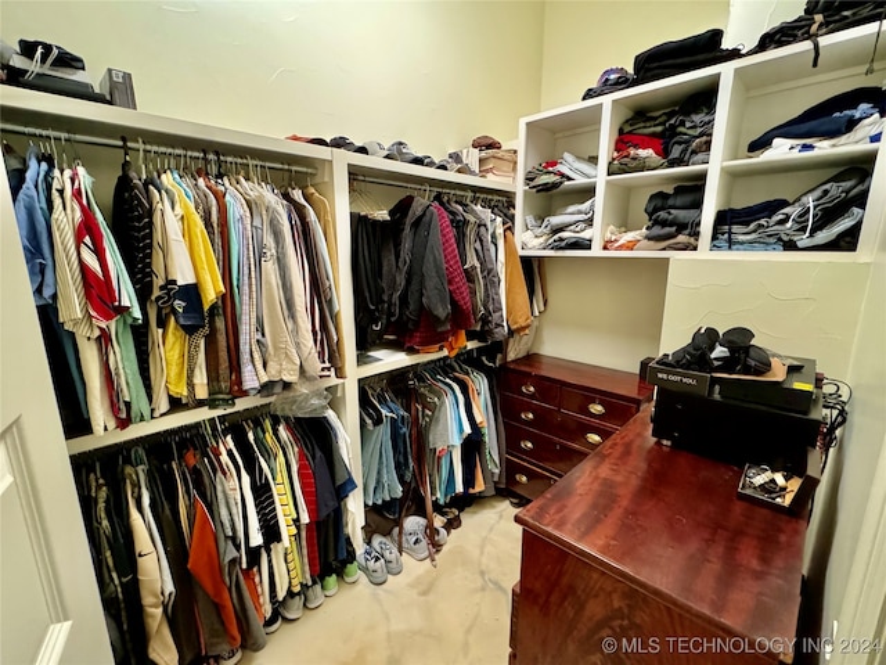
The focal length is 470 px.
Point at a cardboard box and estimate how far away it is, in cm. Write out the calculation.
Position in the image: (775, 391)
Edge pixels: (720, 391), (814, 385)
Apparent size = sqrt((814 - 720)^2 + (391 - 385)^2) = 94 px
Real size: about 23.7 cm
Distance from the camera = focal length * real size / apparent size = 470 * 23.7 / 94 = 118.5 cm
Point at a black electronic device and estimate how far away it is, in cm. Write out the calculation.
Position in the image: (737, 430)
Edge pixels: (652, 416), (816, 442)
Apparent size = sqrt((816 - 652)^2 + (442 - 416)^2) = 166 px
Real size: about 43.4 cm
Distance from the camera = focal length * real size / apparent size = 470 * 43.4 / 166 = 122.9 cm
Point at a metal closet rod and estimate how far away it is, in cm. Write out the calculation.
Position in the image: (429, 187)
Edge pixels: (350, 176), (510, 200)
Apparent size = sqrt((510 - 350)^2 + (200 - 176)^2) = 162 px
Real size: about 74.2 cm
Distance from the camera = focal length * real size / apparent size = 470 * 74.2 / 162 = 215.3 cm
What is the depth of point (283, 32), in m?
1.872
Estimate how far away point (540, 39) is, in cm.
272.5
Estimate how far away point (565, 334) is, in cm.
268.5
